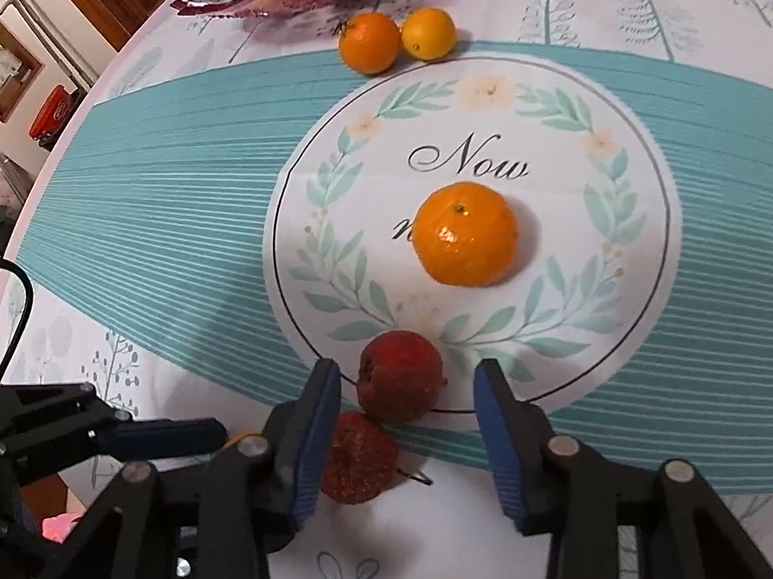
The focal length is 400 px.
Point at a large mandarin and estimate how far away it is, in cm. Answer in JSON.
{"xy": [466, 233], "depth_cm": 13.8}
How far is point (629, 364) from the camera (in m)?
0.134
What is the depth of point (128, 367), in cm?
19.6
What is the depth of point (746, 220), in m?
0.139
